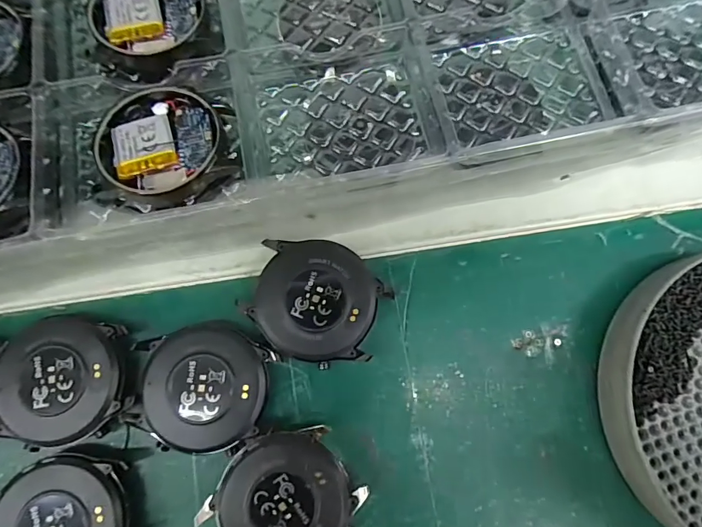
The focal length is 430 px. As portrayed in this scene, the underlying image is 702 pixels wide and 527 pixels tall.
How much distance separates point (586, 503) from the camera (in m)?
0.157

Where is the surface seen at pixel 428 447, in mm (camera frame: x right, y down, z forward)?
(29, 69, 160)

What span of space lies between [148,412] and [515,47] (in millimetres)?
201

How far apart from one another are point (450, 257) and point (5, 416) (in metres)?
0.172

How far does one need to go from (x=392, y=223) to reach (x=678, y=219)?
0.395 feet

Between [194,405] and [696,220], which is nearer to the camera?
[194,405]

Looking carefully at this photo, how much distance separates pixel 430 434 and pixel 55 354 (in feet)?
0.456

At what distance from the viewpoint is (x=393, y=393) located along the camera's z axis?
0.163m

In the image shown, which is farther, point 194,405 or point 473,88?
point 473,88

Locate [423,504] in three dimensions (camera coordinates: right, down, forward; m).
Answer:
(0.027, 0.088, 0.156)

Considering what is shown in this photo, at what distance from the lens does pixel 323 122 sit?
169 mm

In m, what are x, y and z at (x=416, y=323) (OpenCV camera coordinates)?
(0.026, 0.024, 0.169)

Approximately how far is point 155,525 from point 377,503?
0.080 m

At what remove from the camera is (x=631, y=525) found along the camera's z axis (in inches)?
6.12

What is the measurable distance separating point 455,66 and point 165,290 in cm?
14.8

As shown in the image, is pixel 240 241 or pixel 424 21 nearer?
pixel 240 241

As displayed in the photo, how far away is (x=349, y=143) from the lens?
16.6 cm

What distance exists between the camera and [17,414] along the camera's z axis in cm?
14.8

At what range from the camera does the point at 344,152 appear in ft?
0.541

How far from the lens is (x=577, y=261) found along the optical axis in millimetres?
175

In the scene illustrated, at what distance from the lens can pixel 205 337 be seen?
0.515 feet
